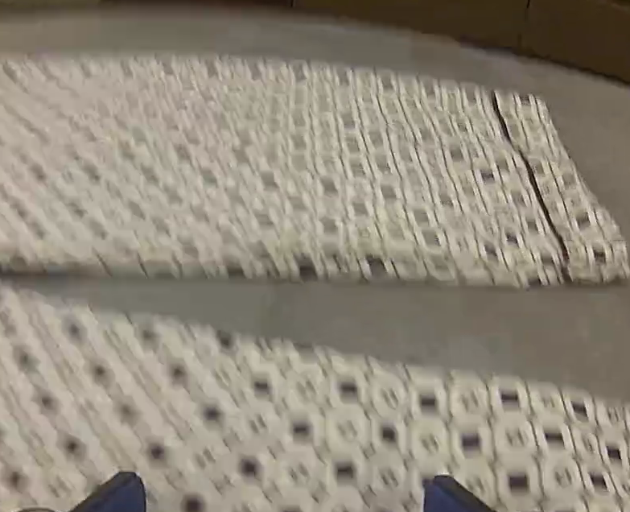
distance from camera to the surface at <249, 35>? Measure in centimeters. 42 centimeters
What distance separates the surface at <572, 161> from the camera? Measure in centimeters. 33 centimeters
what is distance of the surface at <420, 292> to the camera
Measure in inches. 9 inches
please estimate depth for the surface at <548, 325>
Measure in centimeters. 23 centimeters
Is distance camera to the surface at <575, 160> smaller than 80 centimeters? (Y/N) Y
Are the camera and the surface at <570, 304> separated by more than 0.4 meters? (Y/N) N
